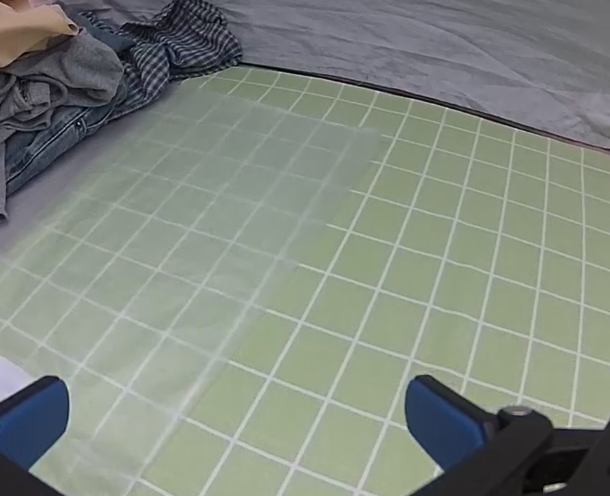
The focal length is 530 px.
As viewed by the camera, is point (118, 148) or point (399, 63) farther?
point (399, 63)

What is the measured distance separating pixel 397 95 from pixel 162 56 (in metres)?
0.269

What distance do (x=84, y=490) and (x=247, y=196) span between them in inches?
10.41

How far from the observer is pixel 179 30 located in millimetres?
617

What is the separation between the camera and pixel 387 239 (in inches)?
15.79

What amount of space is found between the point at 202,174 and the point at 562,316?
32.1cm

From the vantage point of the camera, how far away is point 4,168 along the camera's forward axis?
0.426m

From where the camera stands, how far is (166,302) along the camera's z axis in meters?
0.355

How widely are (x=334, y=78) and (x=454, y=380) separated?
38.5 centimetres

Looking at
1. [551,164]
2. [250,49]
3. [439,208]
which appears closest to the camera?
[439,208]

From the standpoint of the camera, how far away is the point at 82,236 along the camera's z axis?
0.400 metres

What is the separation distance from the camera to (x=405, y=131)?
1.663 feet

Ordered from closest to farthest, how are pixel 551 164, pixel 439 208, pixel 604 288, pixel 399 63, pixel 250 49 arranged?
pixel 604 288, pixel 439 208, pixel 551 164, pixel 399 63, pixel 250 49

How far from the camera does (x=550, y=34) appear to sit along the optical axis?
1.524 feet

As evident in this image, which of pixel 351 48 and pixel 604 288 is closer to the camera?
pixel 604 288

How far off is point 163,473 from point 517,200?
357 millimetres

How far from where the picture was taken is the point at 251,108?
1.752 feet

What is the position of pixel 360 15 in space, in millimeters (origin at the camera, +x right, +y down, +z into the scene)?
(67, -257, 544)

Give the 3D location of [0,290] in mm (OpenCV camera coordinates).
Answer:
(-234, 33, 357)

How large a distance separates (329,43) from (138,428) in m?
0.458

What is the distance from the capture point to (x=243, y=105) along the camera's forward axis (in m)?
0.539

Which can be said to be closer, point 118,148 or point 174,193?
point 174,193

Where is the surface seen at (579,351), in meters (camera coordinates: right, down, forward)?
(0.195, 0.071, 0.328)
